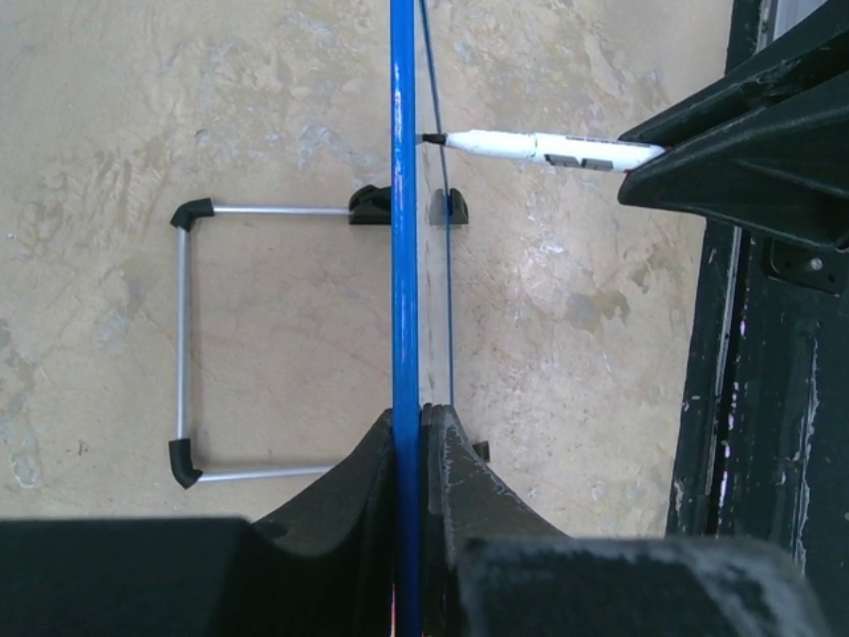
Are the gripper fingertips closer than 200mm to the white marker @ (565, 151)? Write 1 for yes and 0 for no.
1
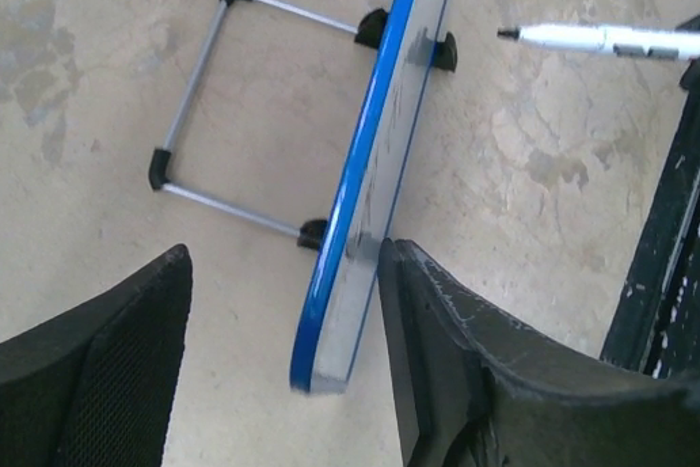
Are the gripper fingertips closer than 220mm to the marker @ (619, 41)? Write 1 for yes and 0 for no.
1
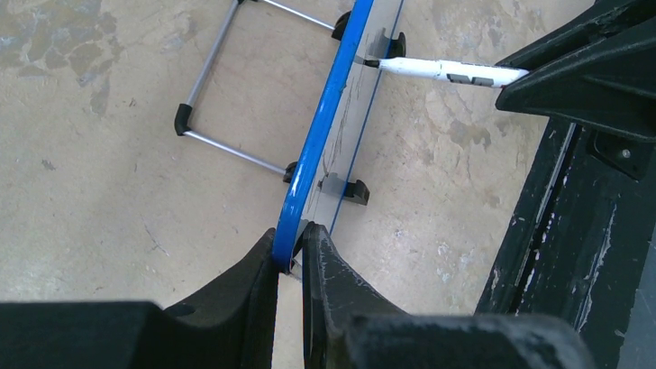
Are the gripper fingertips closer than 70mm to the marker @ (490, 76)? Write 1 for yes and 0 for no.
0
